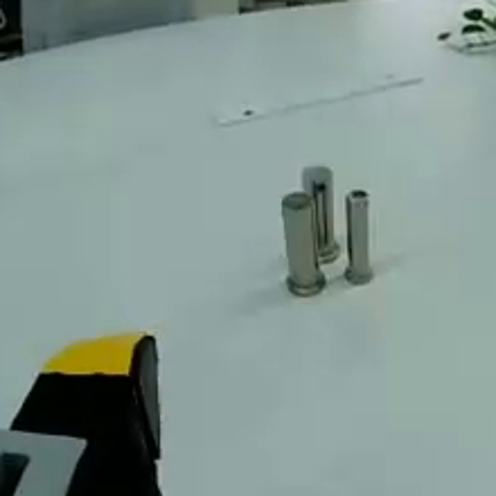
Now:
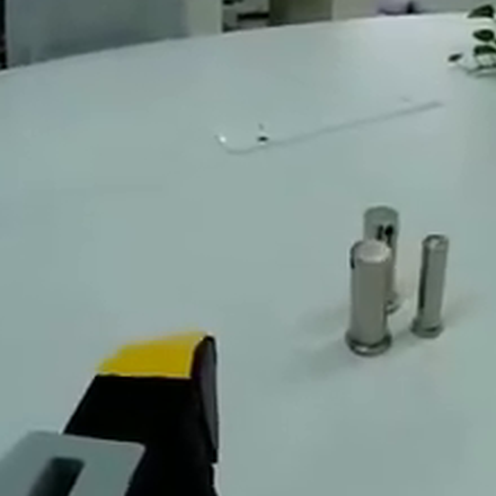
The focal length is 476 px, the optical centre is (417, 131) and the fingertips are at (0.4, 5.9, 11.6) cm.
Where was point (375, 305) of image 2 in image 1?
[306, 252]
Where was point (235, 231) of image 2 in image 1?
[211, 194]
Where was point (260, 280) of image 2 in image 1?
[224, 235]
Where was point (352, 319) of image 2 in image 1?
[289, 263]
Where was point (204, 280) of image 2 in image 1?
[184, 245]
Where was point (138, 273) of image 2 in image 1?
[126, 235]
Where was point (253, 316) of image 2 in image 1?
[214, 265]
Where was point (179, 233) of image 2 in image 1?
[163, 198]
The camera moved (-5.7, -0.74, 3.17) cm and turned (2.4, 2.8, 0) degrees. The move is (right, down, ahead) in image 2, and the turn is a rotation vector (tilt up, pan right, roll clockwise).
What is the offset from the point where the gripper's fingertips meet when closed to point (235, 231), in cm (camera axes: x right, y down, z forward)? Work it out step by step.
In image 1: (211, 194)
Lens distortion: too large to triangulate
Depth by eye ≈ 32.8 cm
Right of the camera ≈ -13.4 cm
Down from the camera ≈ 7.3 cm
Offset = (right, down, depth) − fingertips = (-13.4, 7.3, 32.8) − (0.4, 5.9, 11.6) = (-13.8, 1.4, 21.2) cm
Is that point where the fingertips would close? no
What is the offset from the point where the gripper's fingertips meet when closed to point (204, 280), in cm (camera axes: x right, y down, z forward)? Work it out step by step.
In image 1: (184, 245)
Lens distortion: too large to triangulate
Depth by eye ≈ 27.2 cm
Right of the camera ≈ -13.6 cm
Down from the camera ≈ 9.5 cm
Offset = (right, down, depth) − fingertips = (-13.6, 9.5, 27.2) − (0.4, 5.9, 11.6) = (-14.0, 3.6, 15.6) cm
Is that point where the fingertips would close? no
